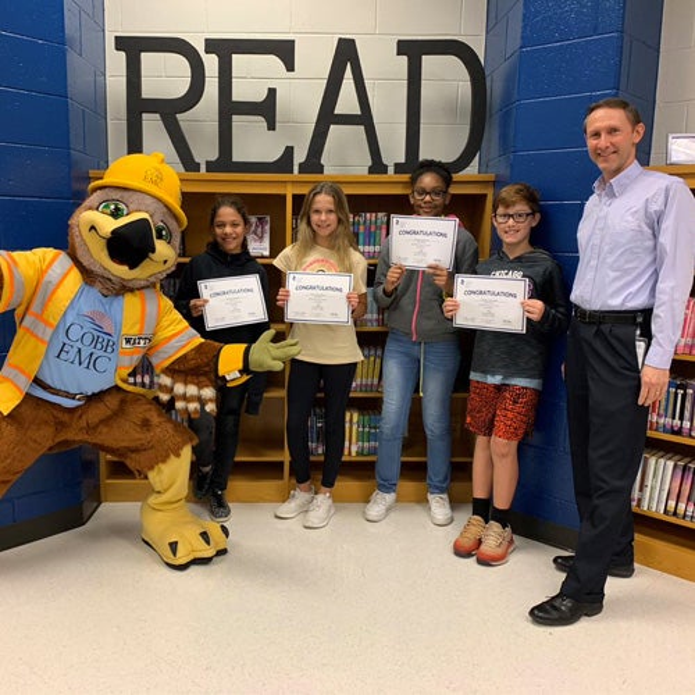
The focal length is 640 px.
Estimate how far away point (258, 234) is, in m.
3.145
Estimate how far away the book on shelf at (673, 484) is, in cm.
259.4
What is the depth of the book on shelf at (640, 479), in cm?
267.0
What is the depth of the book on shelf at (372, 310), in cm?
317.2
